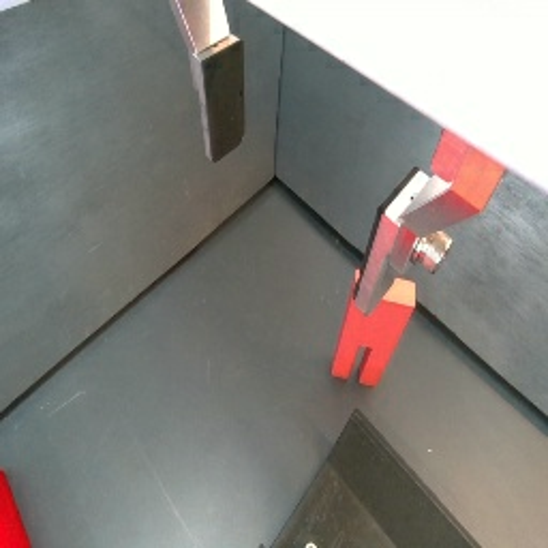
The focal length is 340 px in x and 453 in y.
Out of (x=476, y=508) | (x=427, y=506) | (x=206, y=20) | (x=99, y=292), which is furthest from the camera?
(x=99, y=292)

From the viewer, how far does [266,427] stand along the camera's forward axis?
28.0cm

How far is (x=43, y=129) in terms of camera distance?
0.285 m

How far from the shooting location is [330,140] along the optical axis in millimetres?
374

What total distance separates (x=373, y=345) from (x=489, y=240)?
0.455 feet

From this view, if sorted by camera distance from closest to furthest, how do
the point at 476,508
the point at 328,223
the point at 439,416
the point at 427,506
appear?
the point at 427,506, the point at 476,508, the point at 439,416, the point at 328,223

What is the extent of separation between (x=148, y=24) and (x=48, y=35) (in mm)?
87

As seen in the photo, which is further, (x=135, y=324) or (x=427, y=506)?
(x=135, y=324)

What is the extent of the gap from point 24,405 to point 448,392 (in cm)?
37.0

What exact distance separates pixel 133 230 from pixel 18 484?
0.182m

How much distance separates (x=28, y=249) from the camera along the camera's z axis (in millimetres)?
283

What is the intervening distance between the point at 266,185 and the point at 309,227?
0.073 m

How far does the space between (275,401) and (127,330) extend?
15.1 centimetres

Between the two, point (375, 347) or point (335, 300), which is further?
point (335, 300)

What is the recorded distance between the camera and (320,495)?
25.0 cm

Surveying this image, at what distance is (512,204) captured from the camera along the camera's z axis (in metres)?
0.288

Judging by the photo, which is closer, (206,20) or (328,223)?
(206,20)

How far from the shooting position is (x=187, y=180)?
0.353m

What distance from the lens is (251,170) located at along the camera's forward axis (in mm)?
394

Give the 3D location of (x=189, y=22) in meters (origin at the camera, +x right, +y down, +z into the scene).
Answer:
(-0.031, -0.074, 0.130)

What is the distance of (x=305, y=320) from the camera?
327 mm

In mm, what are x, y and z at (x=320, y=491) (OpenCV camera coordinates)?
(40, 122, 251)

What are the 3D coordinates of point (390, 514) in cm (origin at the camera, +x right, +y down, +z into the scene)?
(8.7, 12.7, 23.6)
